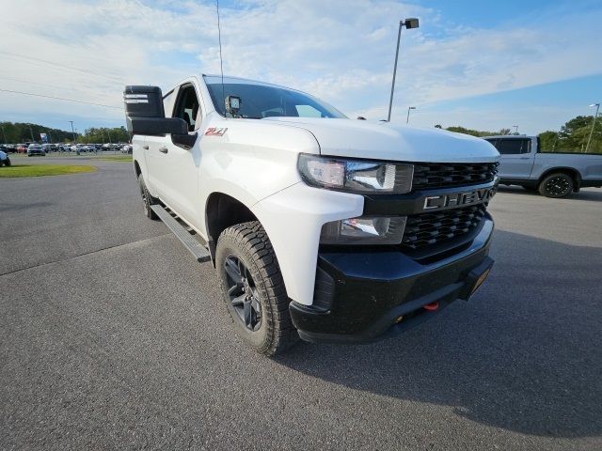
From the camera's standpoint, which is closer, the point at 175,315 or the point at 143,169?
the point at 175,315

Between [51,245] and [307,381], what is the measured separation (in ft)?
13.4

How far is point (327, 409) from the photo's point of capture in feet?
5.41

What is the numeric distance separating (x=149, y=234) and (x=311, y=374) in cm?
369

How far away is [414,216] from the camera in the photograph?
1.48 metres

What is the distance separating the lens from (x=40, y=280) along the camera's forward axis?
119 inches

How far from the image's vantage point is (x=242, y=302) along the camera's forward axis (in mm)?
2102

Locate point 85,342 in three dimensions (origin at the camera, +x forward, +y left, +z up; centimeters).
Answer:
(211, 154, -83)

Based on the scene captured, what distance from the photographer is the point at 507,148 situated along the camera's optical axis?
9.38m

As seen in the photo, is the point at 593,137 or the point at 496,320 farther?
the point at 593,137

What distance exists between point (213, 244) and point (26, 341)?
56.6 inches

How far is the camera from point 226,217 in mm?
2365

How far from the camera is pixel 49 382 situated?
175 cm

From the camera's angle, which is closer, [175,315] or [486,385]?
[486,385]

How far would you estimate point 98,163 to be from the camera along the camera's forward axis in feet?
80.5

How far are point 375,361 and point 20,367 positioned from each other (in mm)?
2276

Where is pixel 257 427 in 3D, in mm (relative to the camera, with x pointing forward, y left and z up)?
(1530, 226, -1046)

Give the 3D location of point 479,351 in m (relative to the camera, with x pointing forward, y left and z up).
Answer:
(2.10, -1.26, -0.90)

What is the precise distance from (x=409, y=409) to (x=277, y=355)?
847mm

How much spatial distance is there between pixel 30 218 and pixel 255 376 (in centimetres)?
591

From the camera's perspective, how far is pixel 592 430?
153cm

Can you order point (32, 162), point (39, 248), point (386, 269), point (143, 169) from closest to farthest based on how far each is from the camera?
1. point (386, 269)
2. point (39, 248)
3. point (143, 169)
4. point (32, 162)

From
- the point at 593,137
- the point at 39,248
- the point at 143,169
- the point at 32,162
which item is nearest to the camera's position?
the point at 39,248
